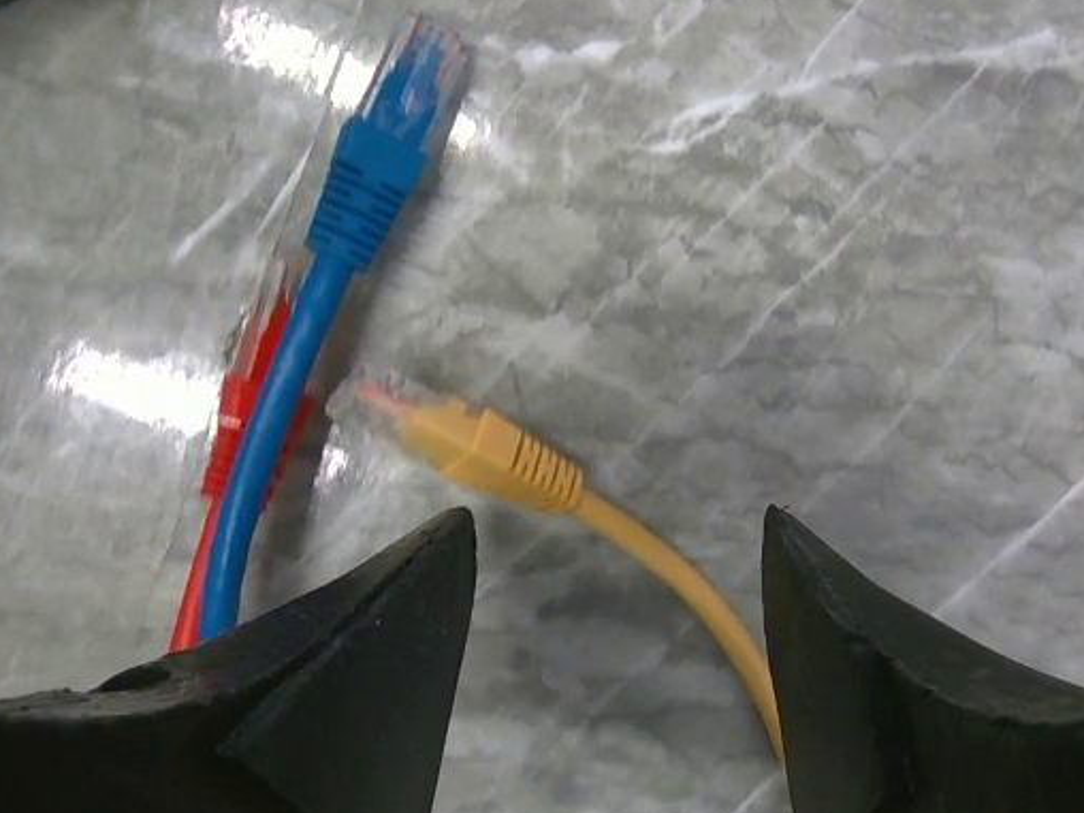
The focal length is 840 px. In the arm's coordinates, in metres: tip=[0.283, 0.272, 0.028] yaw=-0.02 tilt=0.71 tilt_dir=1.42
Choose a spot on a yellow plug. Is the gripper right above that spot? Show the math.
Yellow plug: at (481, 453)
Spot straight below the gripper: (608, 510)
Offset right in the image ~ -0.022 m
Offset up in the image ~ 0.015 m
Image right, in the arm's axes = (cos(yaw), sin(yaw)) = (cos(-0.02), sin(-0.02)) = (1.000, -0.020)
Image up, in the arm's axes = (-sin(yaw), cos(yaw)) = (0.020, 1.000)
Move = offset right * image right + offset up * image up = -0.022 * (1.000, -0.020) + 0.015 * (0.020, 1.000) = (-0.022, 0.015) m
Goal = tip + move = (0.283, 0.272) + (-0.022, 0.015) = (0.261, 0.287) m
Distance to move = sqrt((-0.022)**2 + 0.015**2) = 0.027 m
Lined up (within 0.02 m)? 0.027 >= 0.02, so no
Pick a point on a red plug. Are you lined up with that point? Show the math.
Red plug: at (233, 423)
Spot straight below the gripper: (608, 510)
Offset right in the image ~ -0.063 m
Offset up in the image ~ 0.021 m
Image right, in the arm's axes = (cos(yaw), sin(yaw)) = (cos(-0.02), sin(-0.02)) = (1.000, -0.020)
Image up, in the arm's axes = (-sin(yaw), cos(yaw)) = (0.020, 1.000)
Move = offset right * image right + offset up * image up = -0.063 * (1.000, -0.020) + 0.021 * (0.020, 1.000) = (-0.063, 0.022) m
Goal = tip + move = (0.283, 0.272) + (-0.063, 0.022) = (0.220, 0.294) m
Distance to move = sqrt((-0.063)**2 + 0.022**2) = 0.067 m
Lined up (within 0.02 m)? 0.067 >= 0.02, so no
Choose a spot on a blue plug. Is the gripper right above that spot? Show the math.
Blue plug: at (395, 124)
Spot straight below the gripper: (608, 510)
Offset right in the image ~ -0.034 m
Offset up in the image ~ 0.069 m
Image right, in the arm's axes = (cos(yaw), sin(yaw)) = (cos(-0.02), sin(-0.02)) = (1.000, -0.020)
Image up, in the arm's axes = (-sin(yaw), cos(yaw)) = (0.020, 1.000)
Move = offset right * image right + offset up * image up = -0.034 * (1.000, -0.020) + 0.069 * (0.020, 1.000) = (-0.033, 0.070) m
Goal = tip + move = (0.283, 0.272) + (-0.033, 0.070) = (0.250, 0.342) m
Distance to move = sqrt((-0.033)**2 + 0.070**2) = 0.077 m
Lined up (within 0.02 m)? 0.077 >= 0.02, so no
